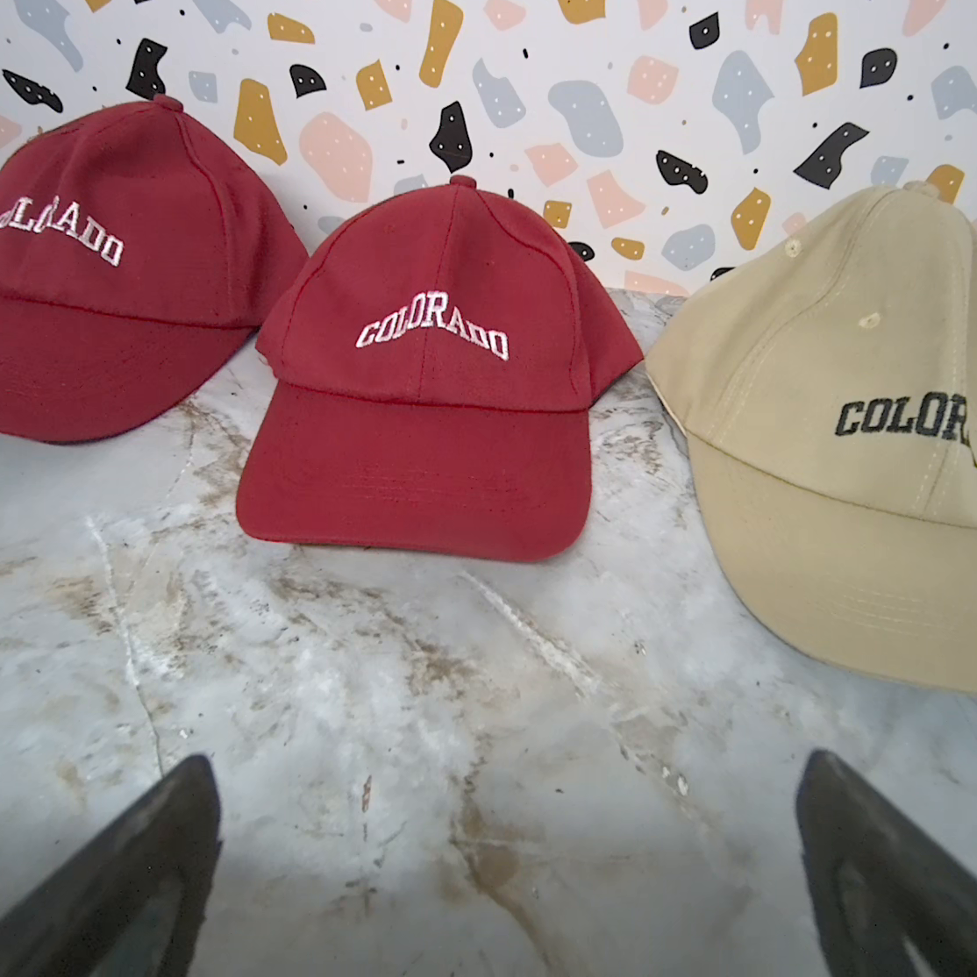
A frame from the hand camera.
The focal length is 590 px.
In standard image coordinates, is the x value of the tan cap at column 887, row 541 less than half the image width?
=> no
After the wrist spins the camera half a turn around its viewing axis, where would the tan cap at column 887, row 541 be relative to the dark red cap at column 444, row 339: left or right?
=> left
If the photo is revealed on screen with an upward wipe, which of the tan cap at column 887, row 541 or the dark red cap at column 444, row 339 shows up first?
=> the tan cap
